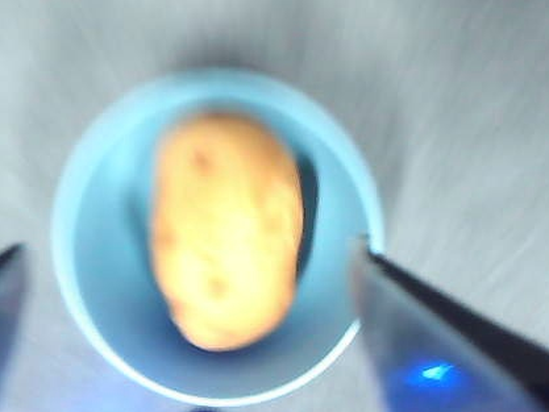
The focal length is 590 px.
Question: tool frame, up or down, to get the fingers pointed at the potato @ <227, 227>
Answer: down

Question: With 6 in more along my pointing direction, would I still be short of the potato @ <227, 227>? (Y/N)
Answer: N

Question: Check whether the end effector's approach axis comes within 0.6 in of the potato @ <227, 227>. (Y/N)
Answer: N

